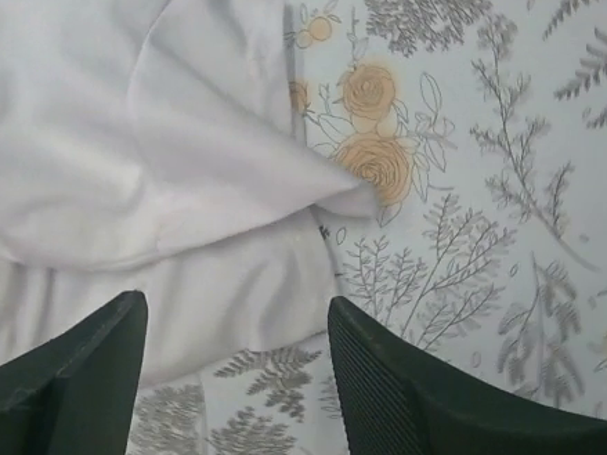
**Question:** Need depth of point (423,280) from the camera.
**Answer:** Approximately 28.1cm.

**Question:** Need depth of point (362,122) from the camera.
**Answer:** Approximately 28.6cm.

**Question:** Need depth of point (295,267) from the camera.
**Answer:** Approximately 29.1cm.

